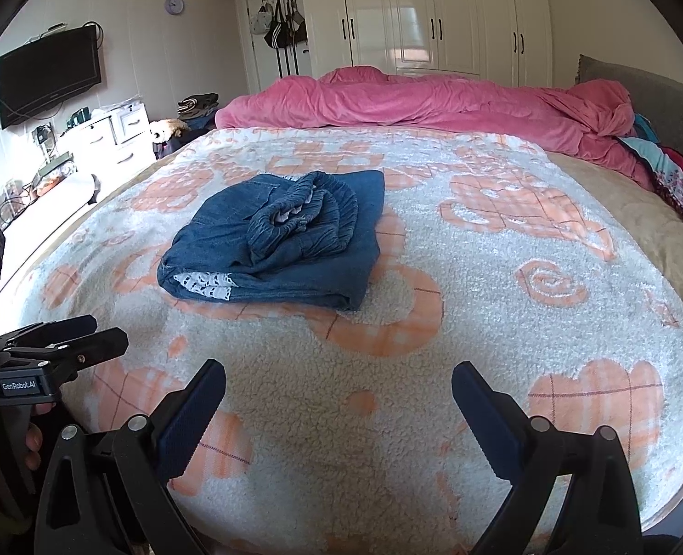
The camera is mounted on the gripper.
Of the two, the gathered waistband and the surface at <369, 88>, which is closest to the camera? Tell me briefly.

The nearer one is the gathered waistband.

What's the depth of the surface at <534, 362> in this frame? Tell me briefly.

I'd say 14.5 centimeters.

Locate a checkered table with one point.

The camera can't see the checkered table from here.

What's the depth to the surface at <505, 77>? Tell me briefly.

Roughly 179.0 centimeters from the viewpoint.

Where in the image can you see the pink duvet?

<433, 103>

